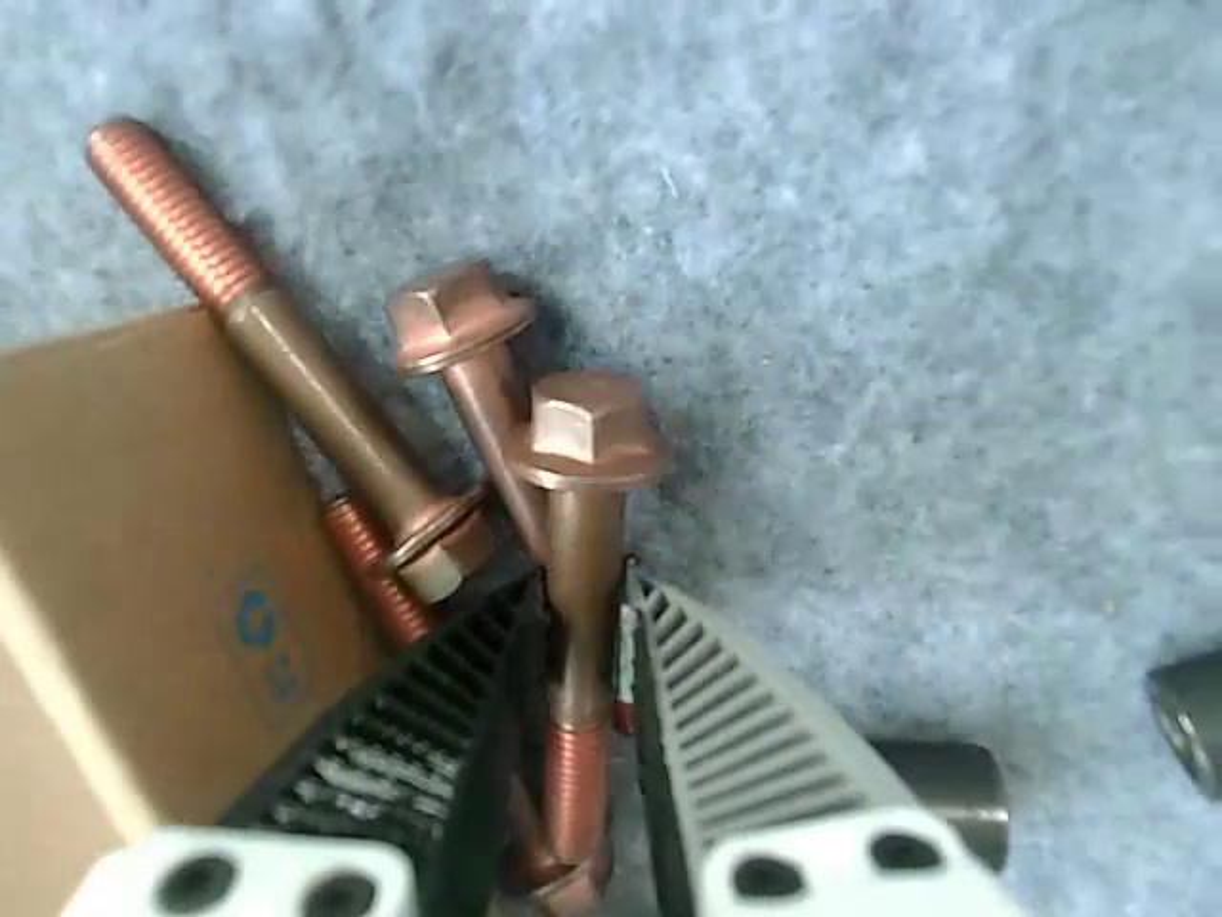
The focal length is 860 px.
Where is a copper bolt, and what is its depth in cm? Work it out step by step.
Location: (443, 545)
Opposite edges: (123, 118), (468, 571)
Size in the image = √((468 - 123)² + (571 - 118)²) = 569 px
Real size ≈ 7.4 cm
Distance from the camera = focal length × real size / size in the image = 860 × 7.4 / 569 = 11.2 cm
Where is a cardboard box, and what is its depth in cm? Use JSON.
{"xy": [184, 625], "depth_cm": 9.9}
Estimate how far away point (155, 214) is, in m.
0.112
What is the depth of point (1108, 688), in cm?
12.5
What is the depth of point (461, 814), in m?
0.085
